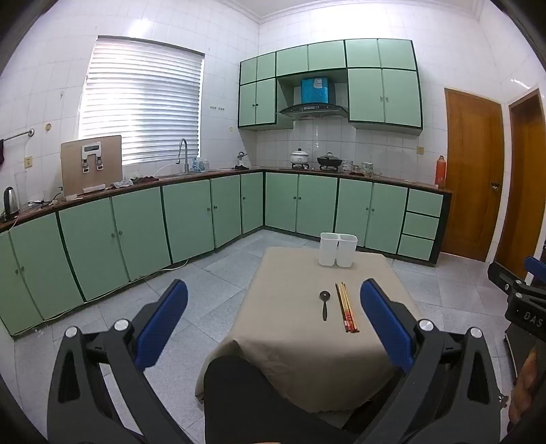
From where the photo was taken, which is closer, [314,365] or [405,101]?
[314,365]

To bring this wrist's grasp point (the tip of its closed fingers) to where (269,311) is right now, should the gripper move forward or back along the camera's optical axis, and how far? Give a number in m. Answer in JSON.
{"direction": "forward", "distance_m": 0.451}

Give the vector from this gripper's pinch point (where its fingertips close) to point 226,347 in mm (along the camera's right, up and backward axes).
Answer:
(-126, -295, -348)

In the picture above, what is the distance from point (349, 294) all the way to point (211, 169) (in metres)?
2.314

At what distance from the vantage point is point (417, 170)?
2012 millimetres

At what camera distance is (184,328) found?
1.060 metres

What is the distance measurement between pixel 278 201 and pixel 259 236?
48.6 cm

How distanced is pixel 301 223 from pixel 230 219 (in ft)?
2.705

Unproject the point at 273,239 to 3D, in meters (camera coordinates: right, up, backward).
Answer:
(-0.012, -0.189, -2.442)

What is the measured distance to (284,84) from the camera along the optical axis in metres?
2.373

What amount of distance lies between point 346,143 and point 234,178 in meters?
1.470

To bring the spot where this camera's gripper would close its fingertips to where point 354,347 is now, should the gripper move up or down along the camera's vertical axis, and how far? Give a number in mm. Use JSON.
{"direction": "down", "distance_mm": 282}

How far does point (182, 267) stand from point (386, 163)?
250.9 centimetres

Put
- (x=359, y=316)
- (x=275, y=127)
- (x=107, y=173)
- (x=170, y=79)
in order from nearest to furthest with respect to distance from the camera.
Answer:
1. (x=359, y=316)
2. (x=107, y=173)
3. (x=170, y=79)
4. (x=275, y=127)

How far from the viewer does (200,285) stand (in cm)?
151.6

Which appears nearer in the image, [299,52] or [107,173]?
[107,173]

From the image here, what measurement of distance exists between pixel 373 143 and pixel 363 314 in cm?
230.0

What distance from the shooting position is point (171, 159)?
2036mm

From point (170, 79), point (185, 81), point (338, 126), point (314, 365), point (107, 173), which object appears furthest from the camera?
point (338, 126)

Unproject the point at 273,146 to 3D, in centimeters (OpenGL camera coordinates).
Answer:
(-1.6, 116.7, -302.7)

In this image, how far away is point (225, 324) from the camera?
1.136 meters

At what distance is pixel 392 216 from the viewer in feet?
6.064

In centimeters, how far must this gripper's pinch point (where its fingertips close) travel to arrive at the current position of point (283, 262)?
75.6

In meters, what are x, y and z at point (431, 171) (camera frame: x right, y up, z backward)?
(1.858, 0.609, -1.906)

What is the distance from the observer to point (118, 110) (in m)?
1.374

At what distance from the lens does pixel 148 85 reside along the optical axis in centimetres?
153.6

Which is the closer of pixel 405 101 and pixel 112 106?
pixel 112 106
